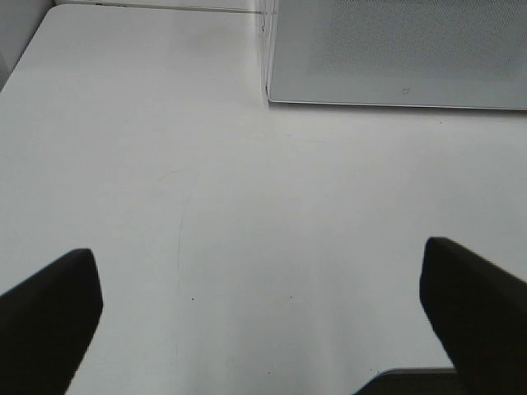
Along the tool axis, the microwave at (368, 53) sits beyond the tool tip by 40.3cm.
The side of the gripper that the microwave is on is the right.
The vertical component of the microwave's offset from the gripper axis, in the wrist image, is 4.1cm up.
